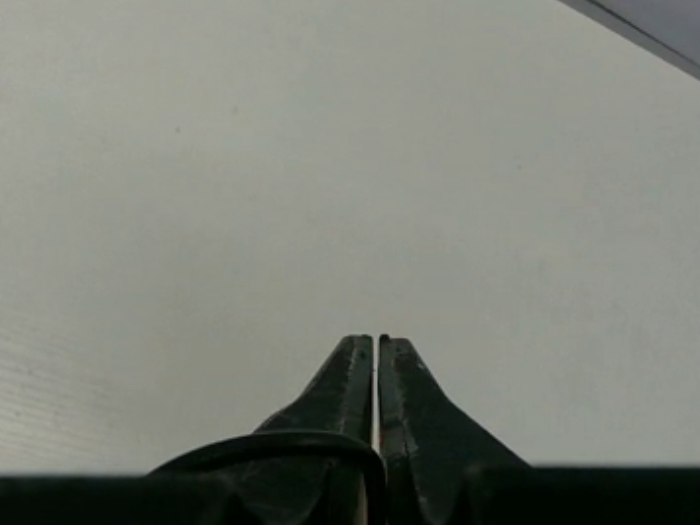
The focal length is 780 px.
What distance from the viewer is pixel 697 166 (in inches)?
25.34

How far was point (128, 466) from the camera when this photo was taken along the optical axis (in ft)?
1.302

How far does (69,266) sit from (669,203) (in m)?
0.458

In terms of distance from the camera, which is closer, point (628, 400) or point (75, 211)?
point (75, 211)

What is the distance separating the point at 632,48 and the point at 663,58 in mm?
64

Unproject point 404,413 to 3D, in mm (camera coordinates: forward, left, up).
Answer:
(101, -7, -20)

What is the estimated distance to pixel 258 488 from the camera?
0.250 feet

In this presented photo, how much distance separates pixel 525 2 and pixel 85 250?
39.5cm

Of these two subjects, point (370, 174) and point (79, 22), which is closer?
point (79, 22)

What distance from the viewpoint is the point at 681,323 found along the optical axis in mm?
587

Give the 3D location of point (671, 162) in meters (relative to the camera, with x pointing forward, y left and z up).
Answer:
(0.632, -0.267, 0.083)

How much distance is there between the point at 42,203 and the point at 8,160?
0.029 metres

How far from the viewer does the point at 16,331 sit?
15.42 inches

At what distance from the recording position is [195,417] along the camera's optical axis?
41.7cm

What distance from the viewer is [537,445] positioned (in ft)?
1.648

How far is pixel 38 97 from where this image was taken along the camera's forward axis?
42.7 cm

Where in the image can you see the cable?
(266, 447)
